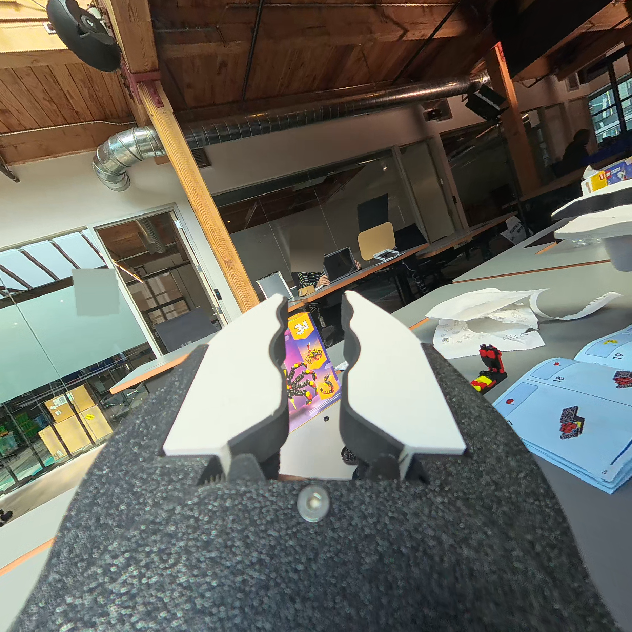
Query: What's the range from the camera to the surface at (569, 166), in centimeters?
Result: 445.0 centimeters
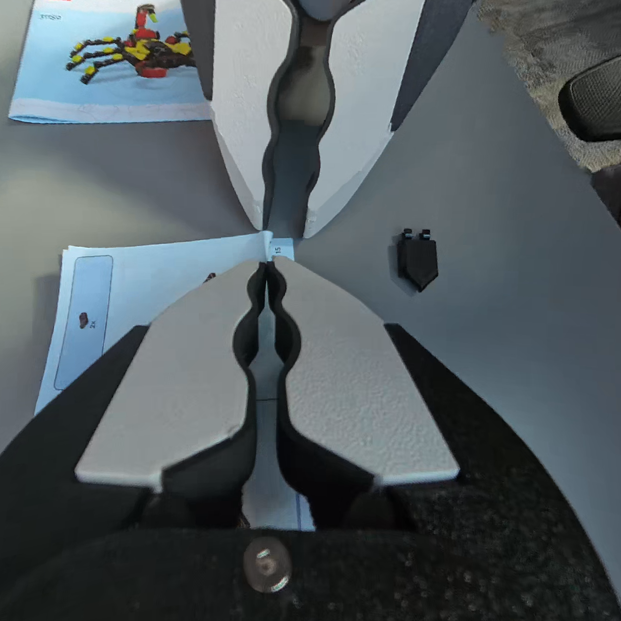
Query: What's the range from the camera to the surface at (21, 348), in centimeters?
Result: 16.1 centimeters
